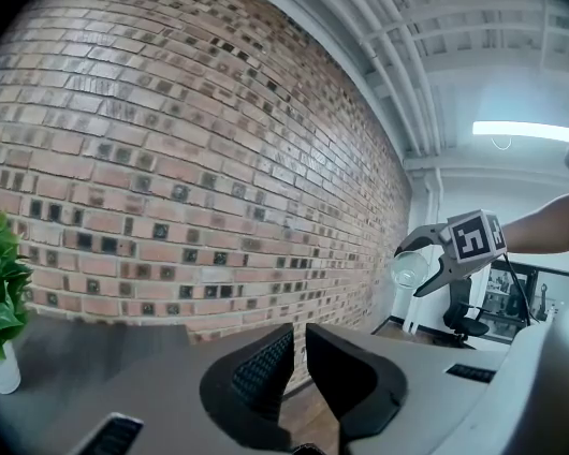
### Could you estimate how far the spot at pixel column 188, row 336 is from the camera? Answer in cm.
39.6cm.

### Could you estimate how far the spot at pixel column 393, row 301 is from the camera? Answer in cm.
213.9cm.

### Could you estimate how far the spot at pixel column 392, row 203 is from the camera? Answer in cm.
158.6cm.

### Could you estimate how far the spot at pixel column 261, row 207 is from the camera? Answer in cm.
61.1cm.

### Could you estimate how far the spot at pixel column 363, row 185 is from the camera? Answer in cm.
109.9cm.

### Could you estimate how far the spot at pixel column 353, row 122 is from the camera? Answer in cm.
97.7cm.

